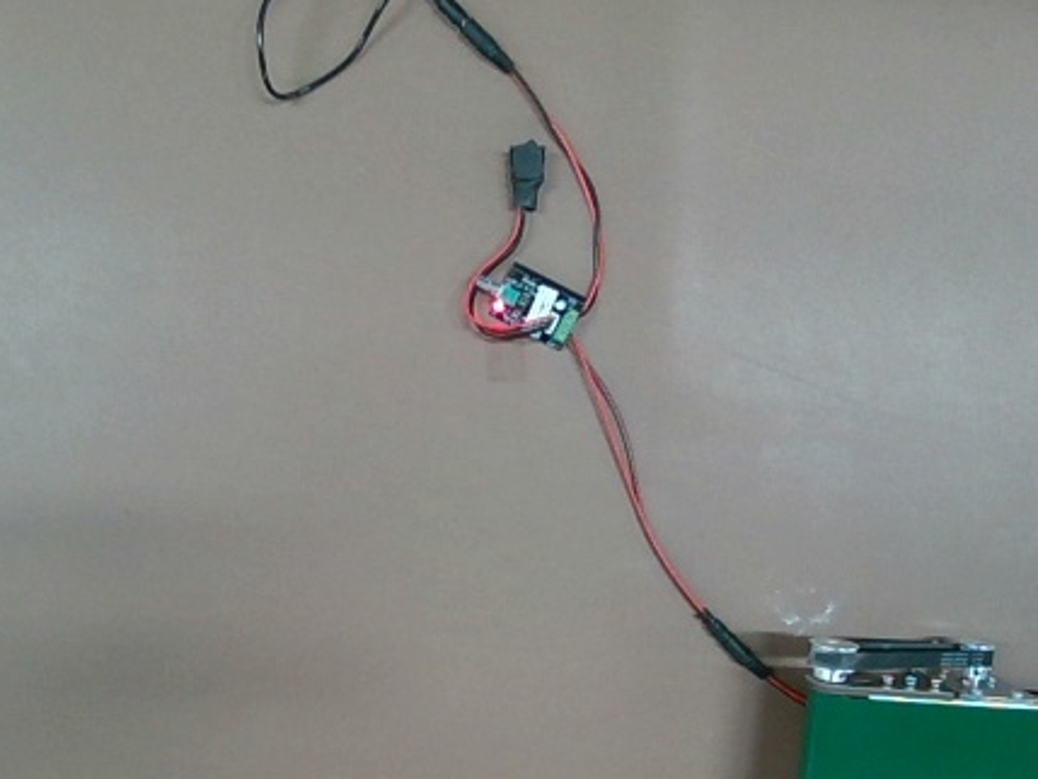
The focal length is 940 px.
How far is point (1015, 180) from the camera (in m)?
0.566
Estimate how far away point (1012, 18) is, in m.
0.554
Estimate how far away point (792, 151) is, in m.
0.562
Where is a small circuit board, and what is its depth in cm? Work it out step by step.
Pixel: (528, 301)
Opposite edges: (499, 286), (574, 326)
Size in the image = sqrt((574 - 499)**2 + (326 - 286)**2) = 85 px
True size ~ 5.1 cm
Depth = focal length * true size / size in the image = 940 * 5.1 / 85 = 56.4 cm
